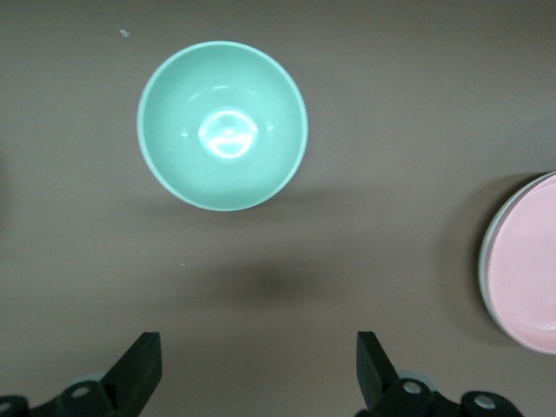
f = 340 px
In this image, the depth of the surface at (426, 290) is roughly 14 in.
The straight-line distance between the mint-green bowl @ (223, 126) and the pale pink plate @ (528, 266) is 14 in.
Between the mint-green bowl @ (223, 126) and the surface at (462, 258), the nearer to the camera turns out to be the mint-green bowl @ (223, 126).
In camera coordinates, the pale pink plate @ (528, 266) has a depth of 14 in.
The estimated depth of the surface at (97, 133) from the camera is 12 in.
